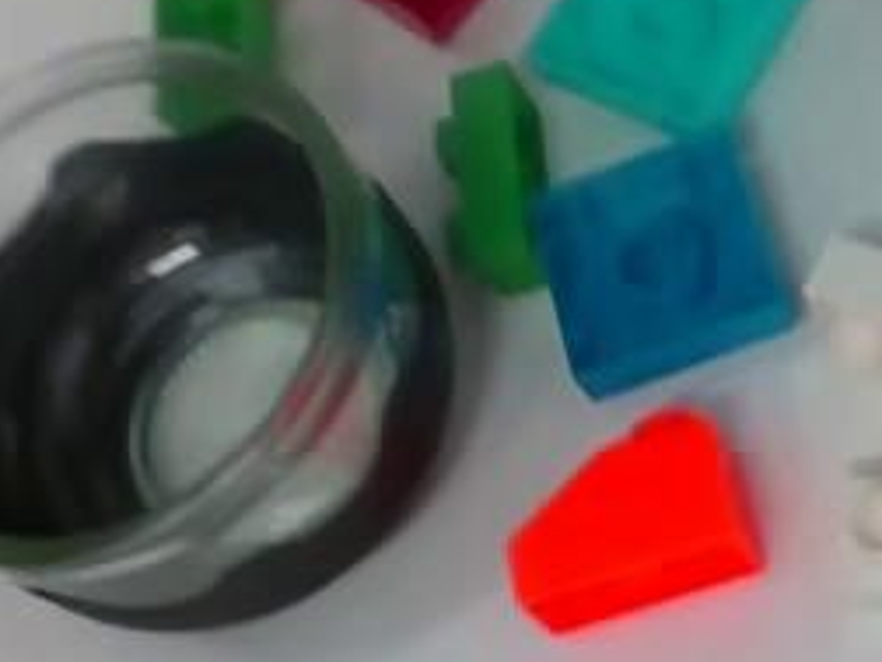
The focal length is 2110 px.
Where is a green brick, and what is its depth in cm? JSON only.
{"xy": [488, 141], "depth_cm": 31.2}
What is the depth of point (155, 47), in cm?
29.5
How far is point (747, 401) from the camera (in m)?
0.30
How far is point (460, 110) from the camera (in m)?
0.32
